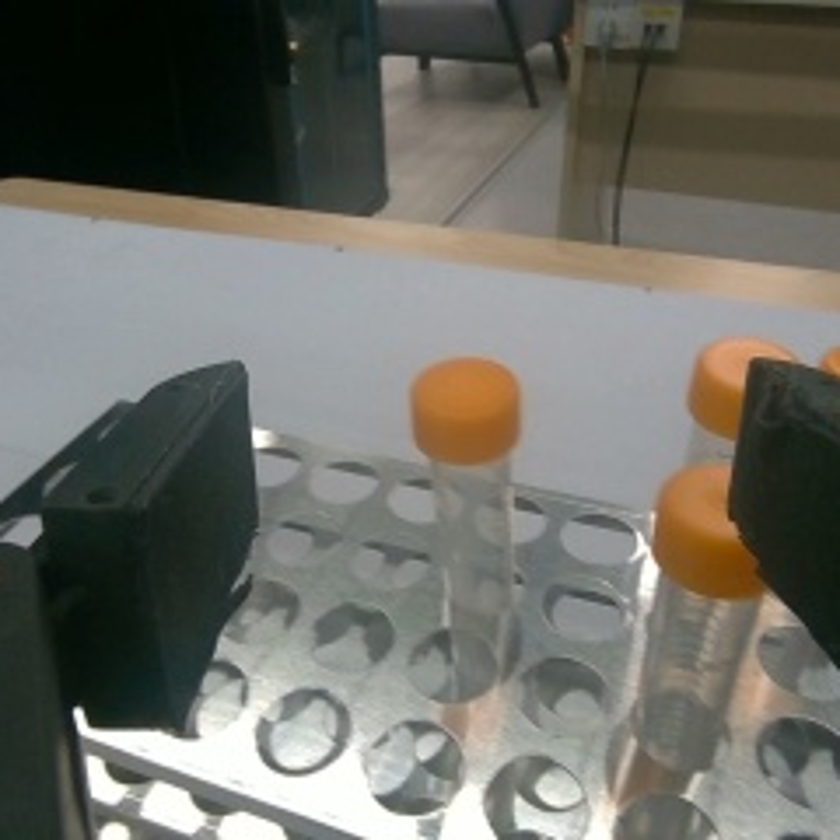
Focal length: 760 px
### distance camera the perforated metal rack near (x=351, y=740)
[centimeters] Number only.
14.7

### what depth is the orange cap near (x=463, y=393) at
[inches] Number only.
5.5

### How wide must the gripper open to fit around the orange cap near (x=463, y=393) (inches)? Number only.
0.8

